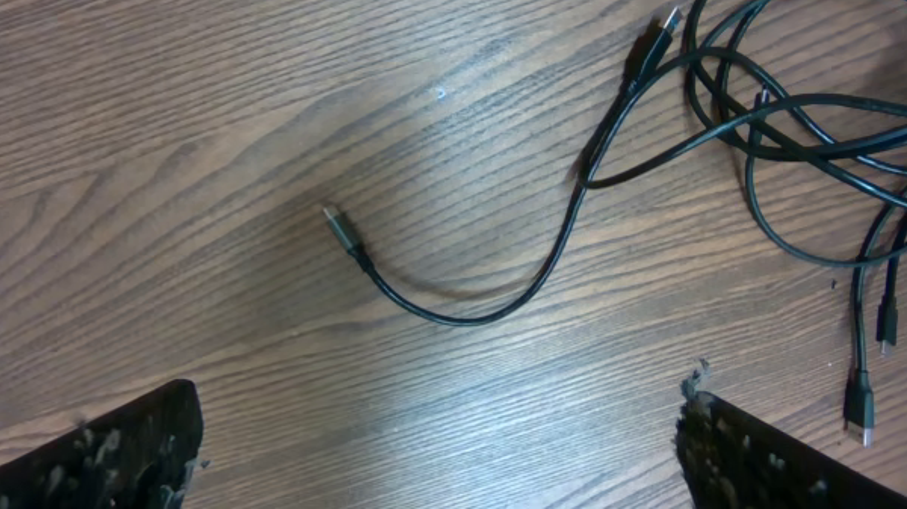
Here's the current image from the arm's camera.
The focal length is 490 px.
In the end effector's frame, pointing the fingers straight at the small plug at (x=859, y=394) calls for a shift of 28 centimeters to the right and 16 centimeters down.
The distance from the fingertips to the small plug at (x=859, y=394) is 37 centimeters.
